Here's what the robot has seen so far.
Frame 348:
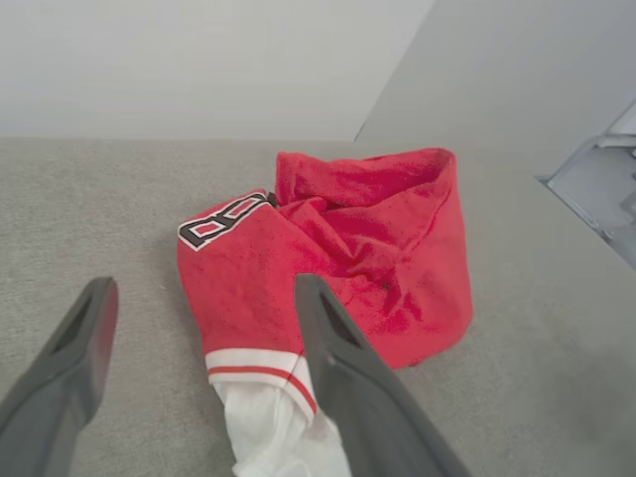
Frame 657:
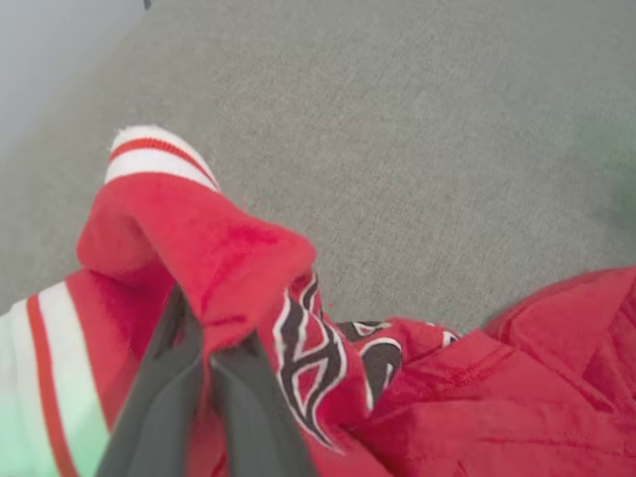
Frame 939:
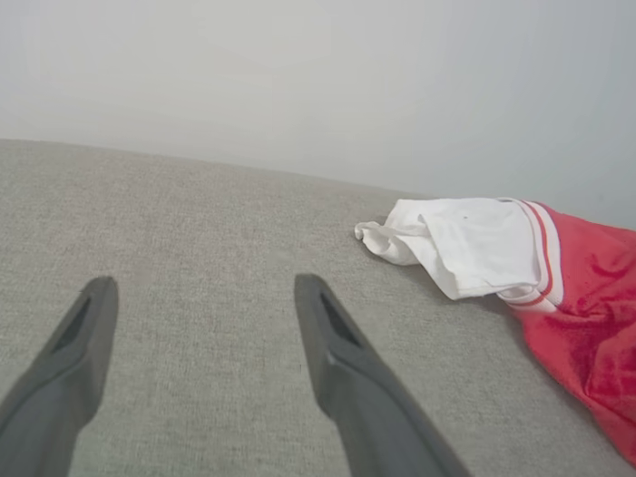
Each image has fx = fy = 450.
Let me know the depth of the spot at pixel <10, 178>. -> Somewhere near 30.7 centimeters.
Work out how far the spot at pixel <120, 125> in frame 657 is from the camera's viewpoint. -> About 29.6 centimeters from the camera.
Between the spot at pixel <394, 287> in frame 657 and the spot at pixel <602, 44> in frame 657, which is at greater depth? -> It would be the spot at pixel <602, 44> in frame 657.
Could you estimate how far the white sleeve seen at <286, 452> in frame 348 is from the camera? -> Maybe 22.6 centimeters.
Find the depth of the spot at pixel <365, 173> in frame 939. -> The camera is 67.8 centimeters from the spot at pixel <365, 173> in frame 939.
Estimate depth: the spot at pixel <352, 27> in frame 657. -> Looks like 36.1 centimeters.
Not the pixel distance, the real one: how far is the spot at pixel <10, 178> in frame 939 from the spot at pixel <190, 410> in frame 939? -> That's roughly 24.7 centimeters.
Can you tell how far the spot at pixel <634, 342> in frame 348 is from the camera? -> It's about 50.5 centimeters away.
